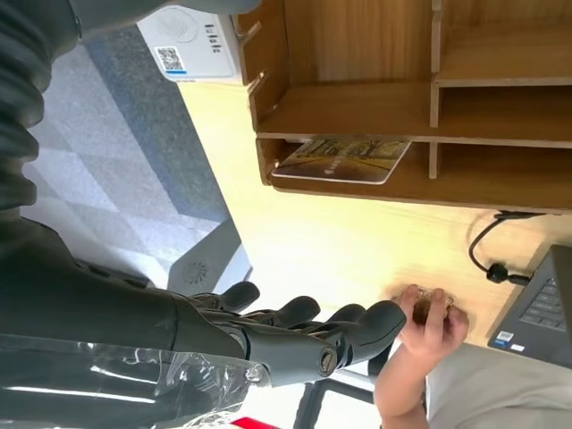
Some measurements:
Hey, which is nearer the camera, the spot at column 322, row 238 or the spot at column 346, row 380? The spot at column 322, row 238.
Say which is nearer to the lens: the spot at column 483, row 125 or the spot at column 149, row 278. The spot at column 483, row 125.
Taking the spot at column 560, row 55 as the reference, how far behind it is the spot at column 272, row 248 in depth, in millimeters? No need to be exact. 422 mm.
